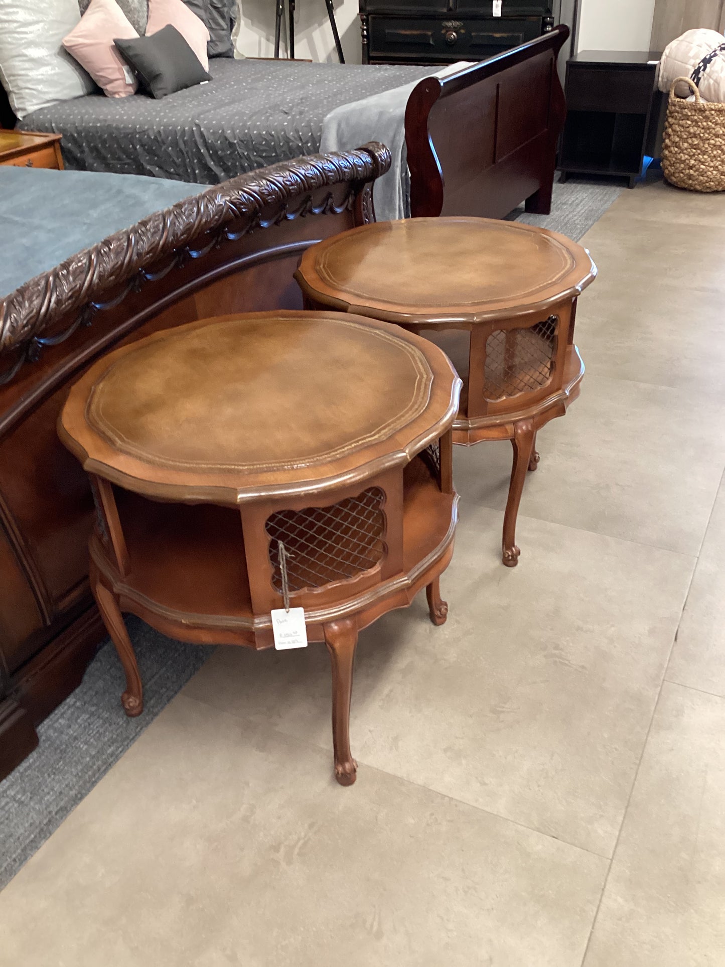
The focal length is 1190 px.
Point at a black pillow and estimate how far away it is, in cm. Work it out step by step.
Position in the image: (162, 62)
Opposite edges: (113, 41), (210, 79)
Apparent span = sqrt((210 - 113)**2 + (79 - 41)**2) = 104 px
Actual span ~ 40.1 cm
Distance = focal length * actual span / apparent span = 1190 * 40.1 / 104 = 458.8 cm
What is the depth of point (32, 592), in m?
2.42
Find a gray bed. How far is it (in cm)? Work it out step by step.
Position in the image: (213, 119)
Opposite edges: (22, 128), (428, 73)
Apparent span = sqrt((428 - 22)**2 + (128 - 73)**2) = 410 px
Actual span ~ 146.3 cm
Distance = focal length * actual span / apparent span = 1190 * 146.3 / 410 = 424.6 cm
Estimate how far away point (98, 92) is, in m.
4.72
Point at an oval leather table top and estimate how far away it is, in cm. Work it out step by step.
Position in the image: (259, 404)
Opposite edges: (59, 424), (456, 384)
Apparent span = sqrt((456 - 59)**2 + (424 - 384)**2) = 399 px
Actual span ~ 73.2 cm
Distance = focal length * actual span / apparent span = 1190 * 73.2 / 399 = 218.3 cm
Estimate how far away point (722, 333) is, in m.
4.14
